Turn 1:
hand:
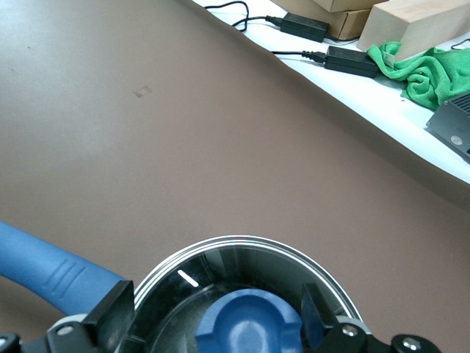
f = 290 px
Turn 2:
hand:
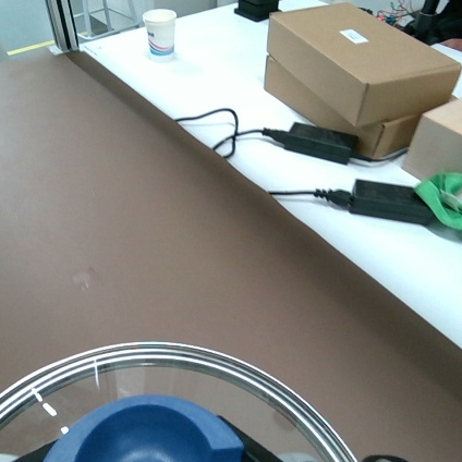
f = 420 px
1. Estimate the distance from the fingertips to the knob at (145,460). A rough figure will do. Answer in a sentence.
Distance from the claw tips to the knob at (145,460) is estimated at 43 mm.
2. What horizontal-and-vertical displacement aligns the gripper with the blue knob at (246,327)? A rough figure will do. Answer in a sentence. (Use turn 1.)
The alignment correction needed for the blue knob at (246,327) in the tool frame is 15 mm right and 16 mm down.
